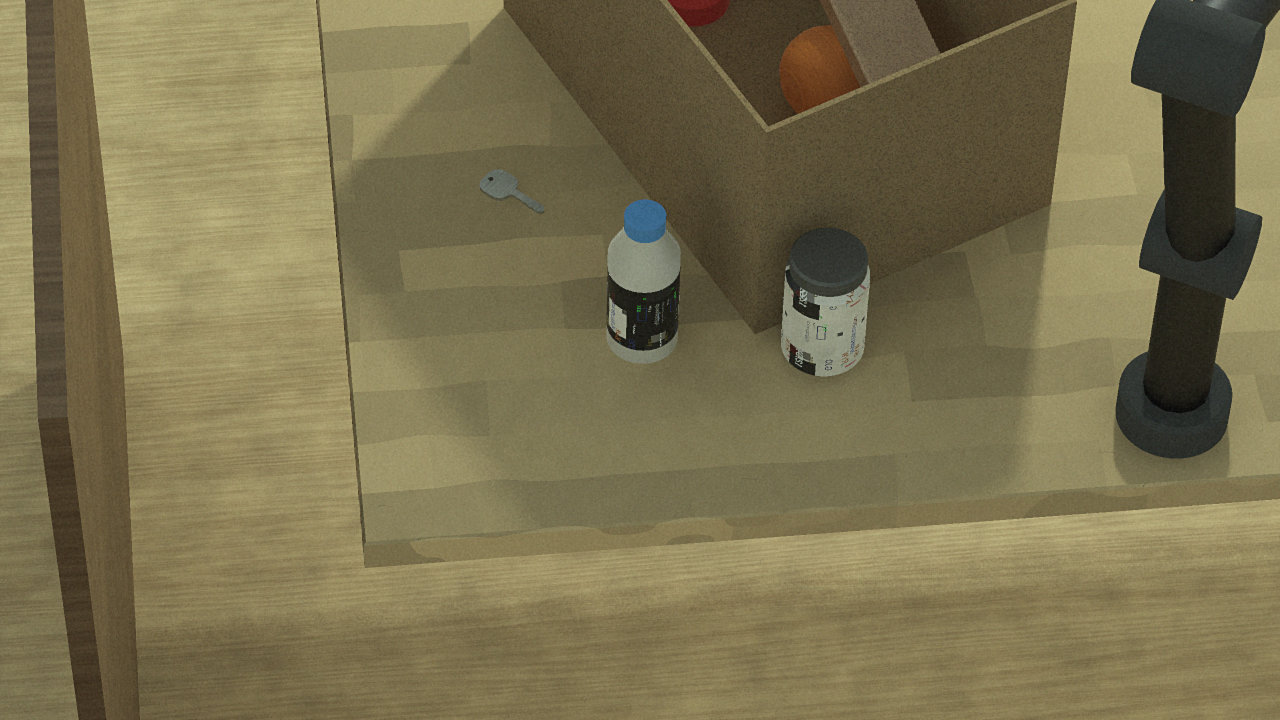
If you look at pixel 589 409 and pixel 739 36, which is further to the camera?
pixel 739 36

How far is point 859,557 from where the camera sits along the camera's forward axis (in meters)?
4.206

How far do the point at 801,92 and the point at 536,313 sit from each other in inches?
10.61

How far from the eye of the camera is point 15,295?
438.9 cm

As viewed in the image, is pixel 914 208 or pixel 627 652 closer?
pixel 914 208

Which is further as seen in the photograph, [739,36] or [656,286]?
[739,36]

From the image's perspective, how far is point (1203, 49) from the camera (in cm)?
287.8

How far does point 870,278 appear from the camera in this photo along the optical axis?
134.00 inches

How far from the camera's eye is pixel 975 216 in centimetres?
341.9

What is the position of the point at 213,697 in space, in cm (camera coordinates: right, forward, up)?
(-38.0, 409.6, -30.0)

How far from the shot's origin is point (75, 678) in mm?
3318

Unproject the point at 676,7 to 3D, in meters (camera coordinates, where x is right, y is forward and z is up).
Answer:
(0.028, 3.556, 0.272)

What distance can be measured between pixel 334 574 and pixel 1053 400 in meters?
1.036

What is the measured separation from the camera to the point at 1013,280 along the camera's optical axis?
3.413m

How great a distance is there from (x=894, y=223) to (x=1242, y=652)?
0.928m

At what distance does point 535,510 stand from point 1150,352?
0.451 m

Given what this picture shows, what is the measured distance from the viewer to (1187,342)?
127.15 inches
